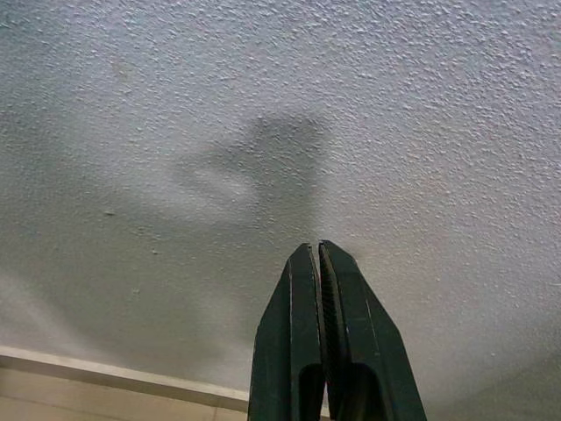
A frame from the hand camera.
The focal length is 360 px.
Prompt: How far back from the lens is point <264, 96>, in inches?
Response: It's about 8.1 in away.

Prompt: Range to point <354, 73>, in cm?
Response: Its depth is about 19.0 cm.

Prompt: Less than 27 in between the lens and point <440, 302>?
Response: yes

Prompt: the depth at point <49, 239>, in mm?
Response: It's roughly 344 mm from the lens.

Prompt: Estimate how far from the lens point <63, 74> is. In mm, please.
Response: 215 mm or so.

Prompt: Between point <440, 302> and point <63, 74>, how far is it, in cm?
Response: About 34.3 cm apart.

